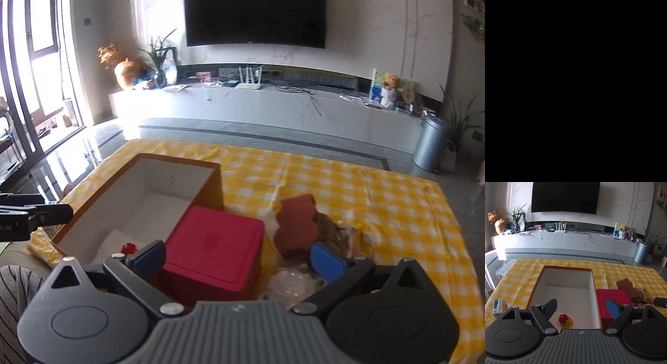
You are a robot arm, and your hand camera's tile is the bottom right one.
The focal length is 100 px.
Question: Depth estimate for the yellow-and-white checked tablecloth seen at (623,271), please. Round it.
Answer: 2 feet

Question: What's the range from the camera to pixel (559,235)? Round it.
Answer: 6 feet

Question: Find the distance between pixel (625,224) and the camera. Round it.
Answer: 6 feet

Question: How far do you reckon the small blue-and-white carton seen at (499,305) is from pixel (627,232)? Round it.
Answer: 7 feet

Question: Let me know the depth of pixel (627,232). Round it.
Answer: 6 feet

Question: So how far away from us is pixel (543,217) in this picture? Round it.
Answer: 6 feet

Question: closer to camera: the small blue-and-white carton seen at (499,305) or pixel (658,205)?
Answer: the small blue-and-white carton seen at (499,305)

